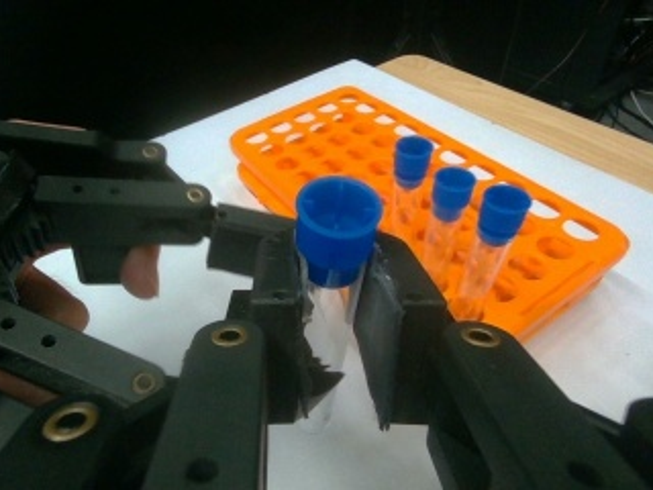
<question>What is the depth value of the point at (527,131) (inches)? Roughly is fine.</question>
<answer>around 17 inches</answer>
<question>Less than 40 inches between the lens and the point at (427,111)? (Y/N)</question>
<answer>Y</answer>
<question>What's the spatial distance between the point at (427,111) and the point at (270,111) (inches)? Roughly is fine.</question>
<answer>around 6 inches</answer>
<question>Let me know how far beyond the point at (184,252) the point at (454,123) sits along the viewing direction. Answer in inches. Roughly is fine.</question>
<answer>around 4 inches</answer>
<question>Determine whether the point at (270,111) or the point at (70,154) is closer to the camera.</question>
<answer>the point at (70,154)</answer>
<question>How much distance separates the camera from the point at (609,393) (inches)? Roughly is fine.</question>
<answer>around 9 inches</answer>
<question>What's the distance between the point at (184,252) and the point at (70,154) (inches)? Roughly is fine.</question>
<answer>around 8 inches</answer>
